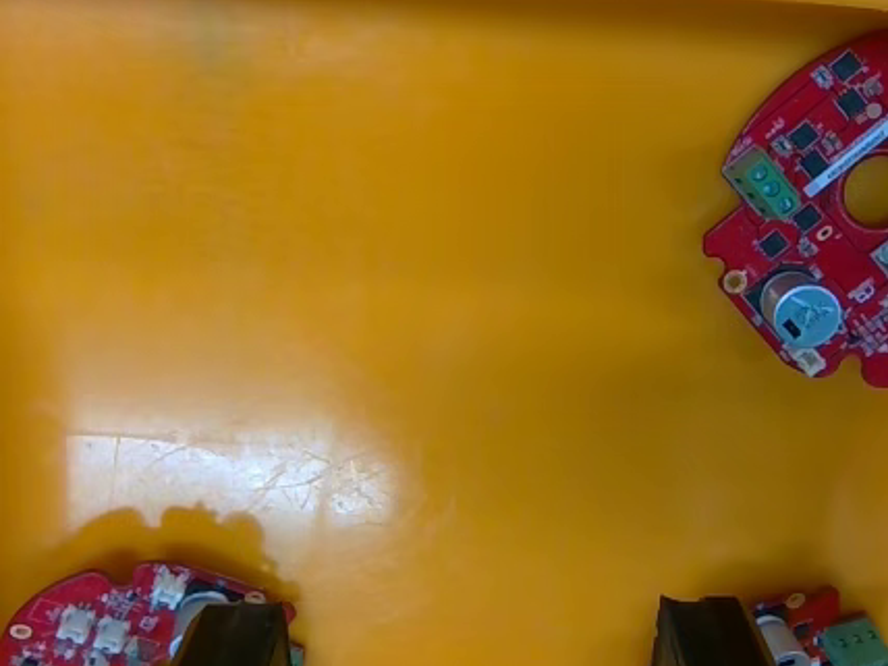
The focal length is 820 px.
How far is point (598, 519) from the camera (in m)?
0.249
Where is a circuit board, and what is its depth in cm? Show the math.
Pixel: (793, 254)
Edges: (849, 44), (849, 353)
Size in pixels = 353 - 44 = 309 px
Real size ~ 8.0 cm
Distance from the camera = focal length * real size / size in pixels = 820 * 8.0 / 309 = 21.2 cm
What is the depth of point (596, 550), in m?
0.253
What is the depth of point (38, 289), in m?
0.219
